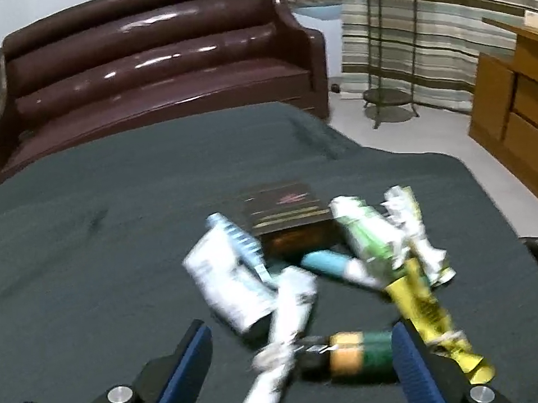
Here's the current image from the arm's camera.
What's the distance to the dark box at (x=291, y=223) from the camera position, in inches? 9.1 inches.
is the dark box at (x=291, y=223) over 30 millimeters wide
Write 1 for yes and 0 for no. 1
